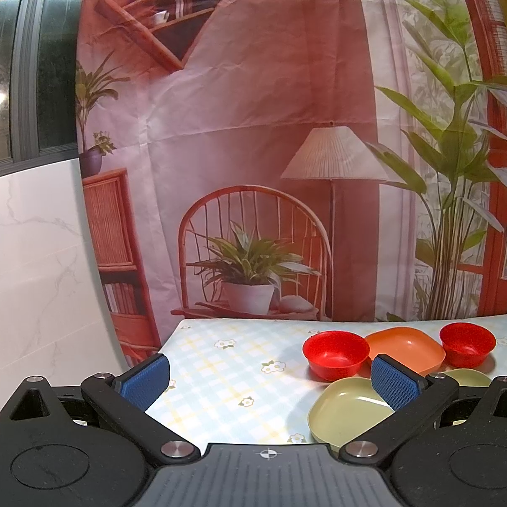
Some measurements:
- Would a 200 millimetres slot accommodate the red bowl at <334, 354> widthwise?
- Yes.
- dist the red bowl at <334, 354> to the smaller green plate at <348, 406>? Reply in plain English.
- roughly 136 millimetres
